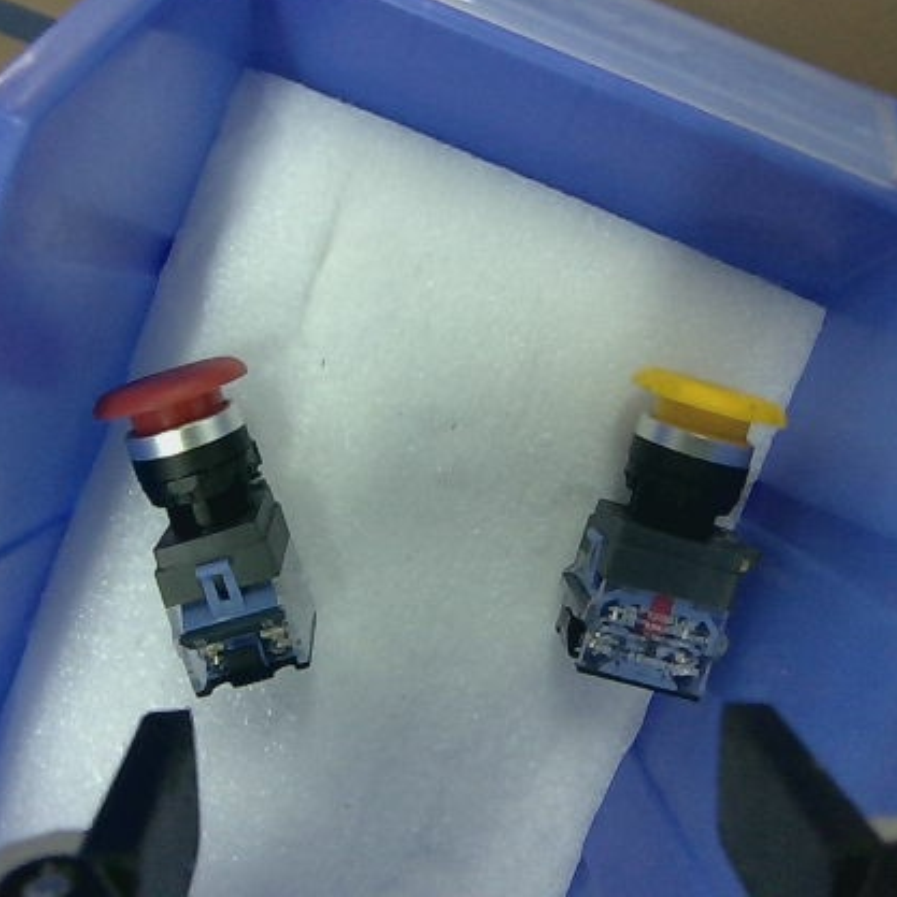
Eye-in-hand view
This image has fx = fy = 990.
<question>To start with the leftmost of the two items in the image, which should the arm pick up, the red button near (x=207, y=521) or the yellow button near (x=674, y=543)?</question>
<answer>The red button</answer>
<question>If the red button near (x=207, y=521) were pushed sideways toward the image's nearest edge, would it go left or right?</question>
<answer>Left</answer>
